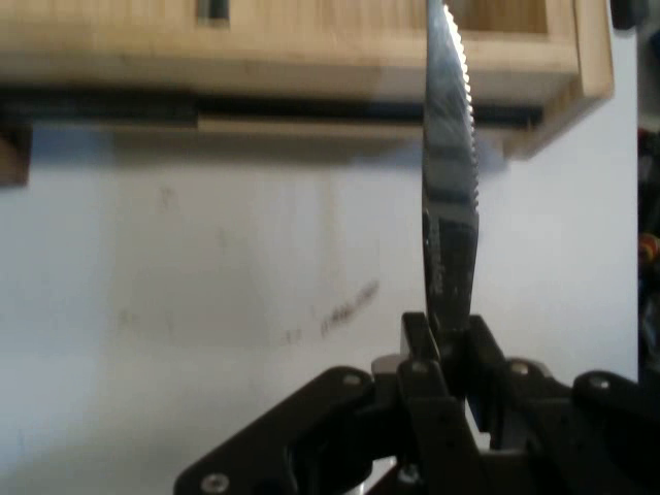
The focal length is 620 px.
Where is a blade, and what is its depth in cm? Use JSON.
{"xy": [450, 216], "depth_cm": 17.1}
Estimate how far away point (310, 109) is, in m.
0.333
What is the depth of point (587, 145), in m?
0.400
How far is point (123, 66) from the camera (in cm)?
29.1
